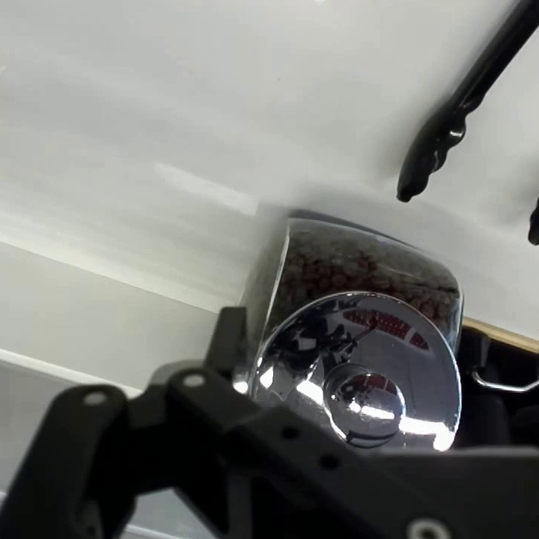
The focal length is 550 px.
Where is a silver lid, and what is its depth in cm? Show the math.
Position in the image: (355, 365)
Opposite edges: (277, 327), (459, 411)
Apparent span = √((459 − 277)² + (411 − 327)²) = 200 px
Real span ≈ 12.0 cm
Distance from the camera = focal length × real span / apparent span = 550 × 12.0 / 200 = 33.0 cm
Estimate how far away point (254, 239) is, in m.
0.468
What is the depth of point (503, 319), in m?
0.500
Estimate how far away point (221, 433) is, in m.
0.094
